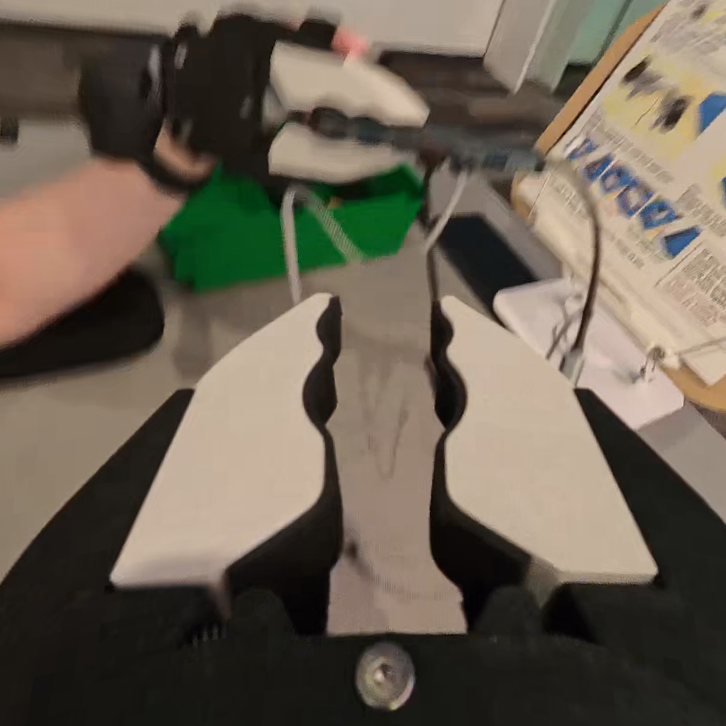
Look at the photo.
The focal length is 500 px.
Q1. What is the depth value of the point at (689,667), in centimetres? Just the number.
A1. 5.5

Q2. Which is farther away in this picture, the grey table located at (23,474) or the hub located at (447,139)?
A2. grey table

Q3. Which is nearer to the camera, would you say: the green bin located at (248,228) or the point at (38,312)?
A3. point at (38,312)

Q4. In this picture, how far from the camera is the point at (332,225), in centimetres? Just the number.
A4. 54.8

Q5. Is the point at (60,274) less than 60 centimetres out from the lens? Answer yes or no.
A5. yes

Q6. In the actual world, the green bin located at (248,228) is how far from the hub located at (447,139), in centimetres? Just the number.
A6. 28.2

